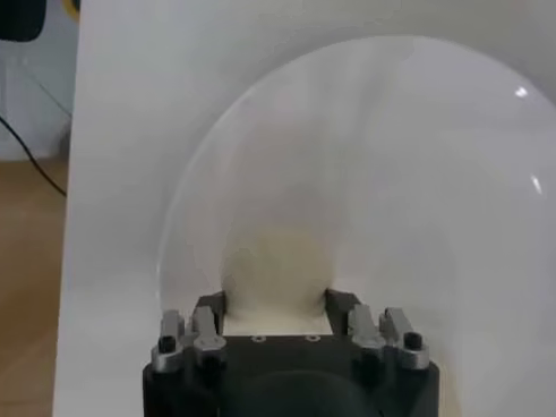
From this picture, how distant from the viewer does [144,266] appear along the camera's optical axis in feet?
0.788

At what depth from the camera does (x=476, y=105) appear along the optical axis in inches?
10.14

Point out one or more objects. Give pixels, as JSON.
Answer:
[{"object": "steamed baozi", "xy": [276, 278]}]

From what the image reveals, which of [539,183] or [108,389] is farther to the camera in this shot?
[539,183]

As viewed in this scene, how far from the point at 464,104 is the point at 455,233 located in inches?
3.50

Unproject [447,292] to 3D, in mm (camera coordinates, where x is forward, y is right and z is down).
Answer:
(272, 122, 61)

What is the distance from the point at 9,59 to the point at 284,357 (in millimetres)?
813

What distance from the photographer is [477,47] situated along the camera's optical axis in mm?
273

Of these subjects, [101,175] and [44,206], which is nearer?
[101,175]

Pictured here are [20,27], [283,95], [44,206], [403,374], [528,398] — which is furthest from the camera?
[44,206]

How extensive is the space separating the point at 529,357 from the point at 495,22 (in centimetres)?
24.6

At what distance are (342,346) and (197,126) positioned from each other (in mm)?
161

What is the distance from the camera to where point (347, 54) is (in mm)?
232

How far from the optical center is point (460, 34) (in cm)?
27.1

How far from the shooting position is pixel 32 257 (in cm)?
92.5

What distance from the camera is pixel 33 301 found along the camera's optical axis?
3.052 ft

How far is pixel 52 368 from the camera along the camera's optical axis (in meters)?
0.943

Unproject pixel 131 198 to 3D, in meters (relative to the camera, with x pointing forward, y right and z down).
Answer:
(0.237, -0.095, -0.006)
